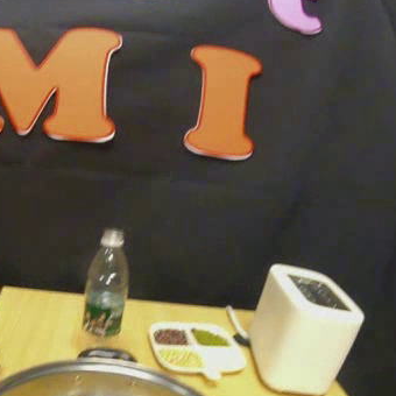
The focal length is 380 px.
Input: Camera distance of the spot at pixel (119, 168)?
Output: The distance from the camera to the spot at pixel (119, 168) comes out to 0.805m.
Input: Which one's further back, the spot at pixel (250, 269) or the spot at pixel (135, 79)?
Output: Out of the spot at pixel (250, 269) and the spot at pixel (135, 79), the one further from the camera is the spot at pixel (250, 269).
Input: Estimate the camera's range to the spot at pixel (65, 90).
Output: As far as I can tell, the spot at pixel (65, 90) is 0.756m from the camera.
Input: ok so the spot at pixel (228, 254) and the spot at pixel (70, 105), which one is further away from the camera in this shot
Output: Between the spot at pixel (228, 254) and the spot at pixel (70, 105), the more distant from the lens is the spot at pixel (228, 254).
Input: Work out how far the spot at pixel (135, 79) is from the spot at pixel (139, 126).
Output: distance from the spot at pixel (135, 79) to the spot at pixel (139, 126) is roughly 0.122m
